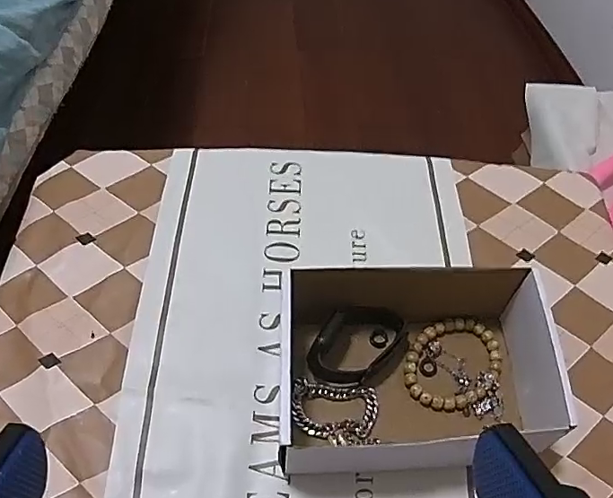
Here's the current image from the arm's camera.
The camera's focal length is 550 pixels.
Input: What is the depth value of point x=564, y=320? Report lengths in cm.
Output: 42.3 cm
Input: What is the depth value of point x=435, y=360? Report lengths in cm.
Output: 39.7 cm
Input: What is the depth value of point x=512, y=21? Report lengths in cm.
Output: 161.2 cm
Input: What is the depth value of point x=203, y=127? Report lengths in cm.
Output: 121.9 cm
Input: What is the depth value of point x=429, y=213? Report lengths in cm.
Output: 48.4 cm
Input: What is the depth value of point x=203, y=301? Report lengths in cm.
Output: 42.1 cm
